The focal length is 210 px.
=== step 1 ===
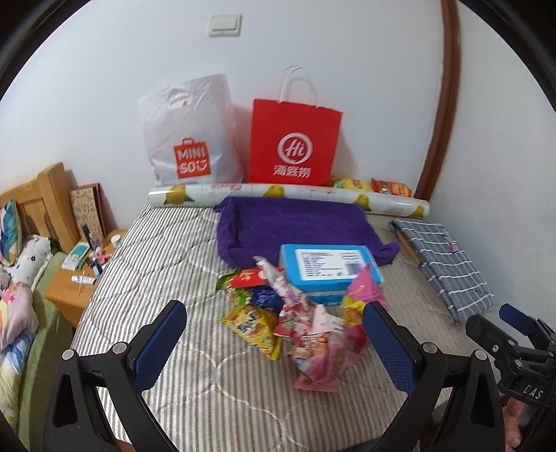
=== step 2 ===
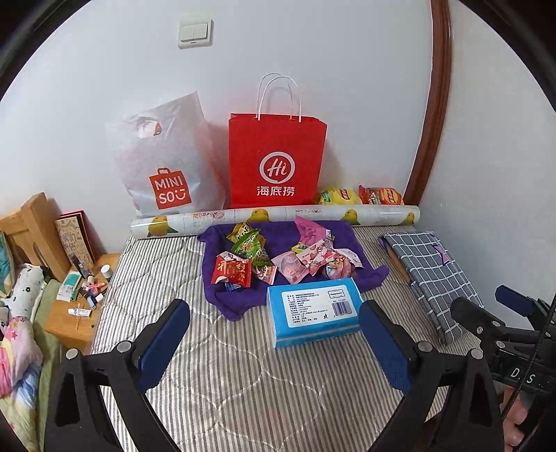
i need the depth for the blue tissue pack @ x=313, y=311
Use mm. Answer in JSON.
{"answer_mm": 311}

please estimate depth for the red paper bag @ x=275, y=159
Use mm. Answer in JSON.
{"answer_mm": 473}

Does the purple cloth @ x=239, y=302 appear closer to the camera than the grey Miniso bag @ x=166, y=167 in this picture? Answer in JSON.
{"answer": true}

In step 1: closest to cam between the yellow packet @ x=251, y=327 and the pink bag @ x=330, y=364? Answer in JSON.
{"answer": "pink bag"}

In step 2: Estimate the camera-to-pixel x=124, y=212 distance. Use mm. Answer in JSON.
{"answer_mm": 591}

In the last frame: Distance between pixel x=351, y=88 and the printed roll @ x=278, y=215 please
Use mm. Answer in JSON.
{"answer_mm": 442}

